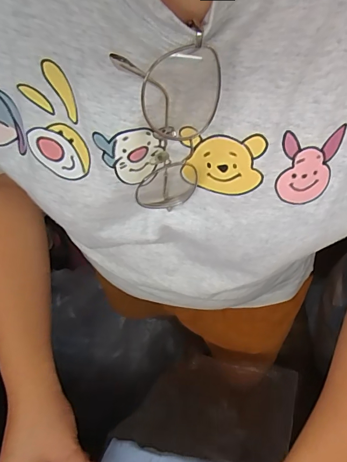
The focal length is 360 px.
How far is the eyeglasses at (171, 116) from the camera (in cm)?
23.0
